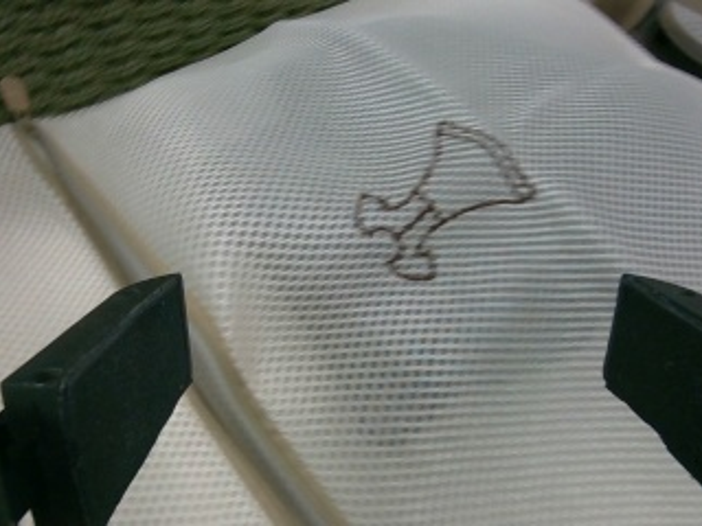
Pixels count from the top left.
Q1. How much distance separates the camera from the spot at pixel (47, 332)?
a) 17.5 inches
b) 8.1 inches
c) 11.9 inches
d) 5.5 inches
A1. b

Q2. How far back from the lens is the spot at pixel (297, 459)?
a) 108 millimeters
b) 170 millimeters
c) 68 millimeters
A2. b

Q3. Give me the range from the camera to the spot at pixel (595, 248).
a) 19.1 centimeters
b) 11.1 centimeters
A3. a

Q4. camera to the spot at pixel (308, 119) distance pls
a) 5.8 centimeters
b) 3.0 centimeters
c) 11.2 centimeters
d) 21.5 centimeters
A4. d

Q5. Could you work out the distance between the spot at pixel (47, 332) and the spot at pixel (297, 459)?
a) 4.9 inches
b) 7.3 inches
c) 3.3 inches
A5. a

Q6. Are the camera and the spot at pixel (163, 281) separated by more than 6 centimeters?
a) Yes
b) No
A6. a

